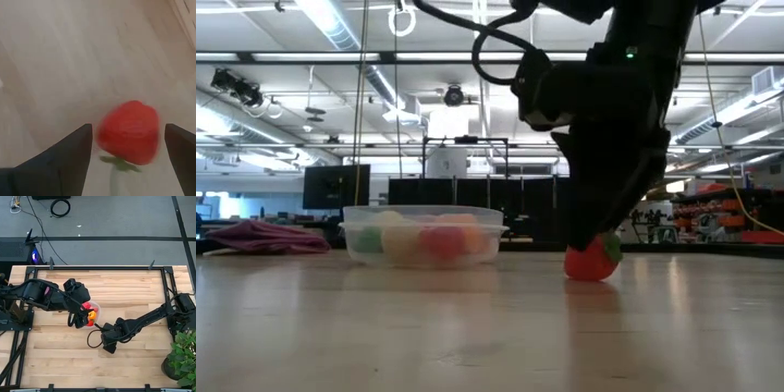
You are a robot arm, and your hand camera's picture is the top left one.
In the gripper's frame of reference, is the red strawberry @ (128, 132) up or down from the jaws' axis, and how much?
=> 1mm down
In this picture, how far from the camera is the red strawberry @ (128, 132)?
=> 107mm
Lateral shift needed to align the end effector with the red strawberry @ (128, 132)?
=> 2mm left
